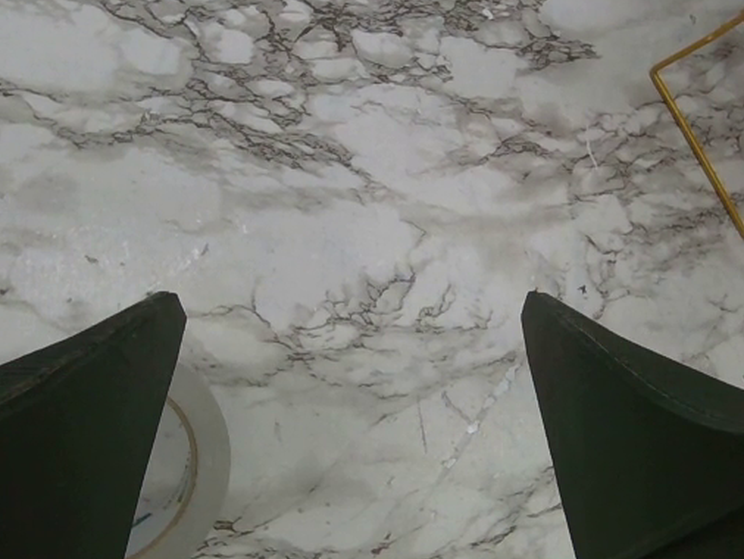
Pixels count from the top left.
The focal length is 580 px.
Would the centre of the photo get closer to the tape roll @ (175, 515) if the tape roll @ (175, 515) were nudged slightly rightward? Answer: yes
Would the horizontal pixel coordinate of the centre be larger than that of the marble @ (260, 106)? Answer: yes
